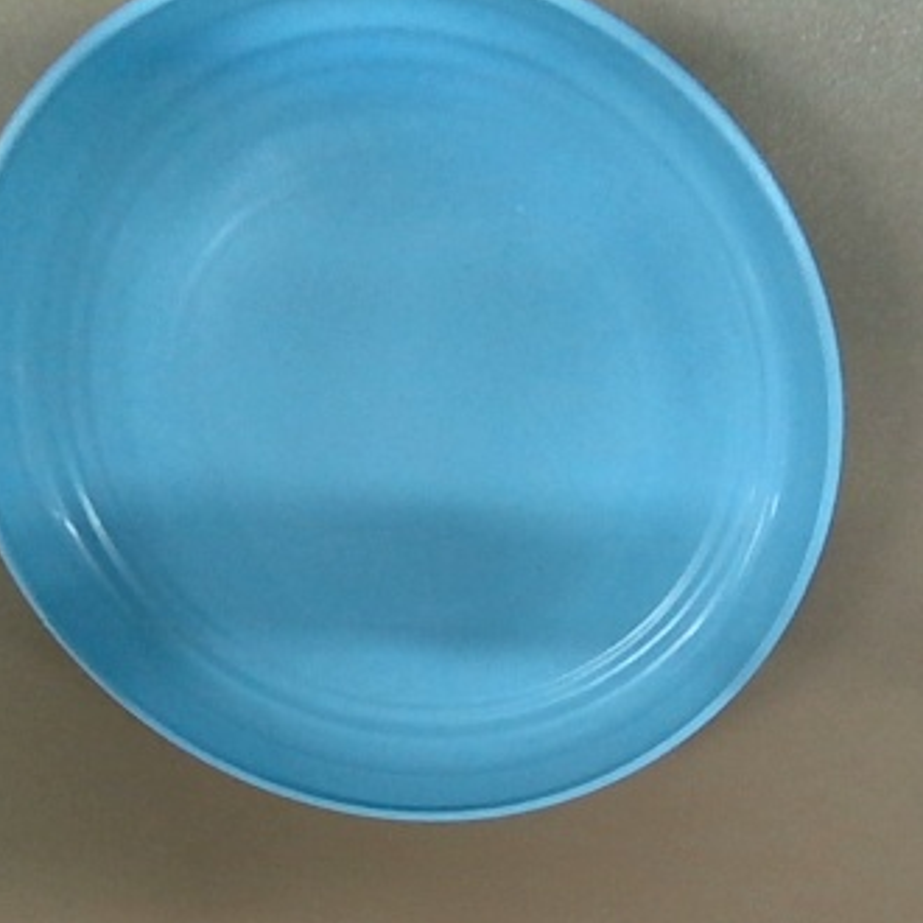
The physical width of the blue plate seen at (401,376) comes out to 19.3 cm.
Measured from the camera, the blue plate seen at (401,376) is 25.0 cm away.
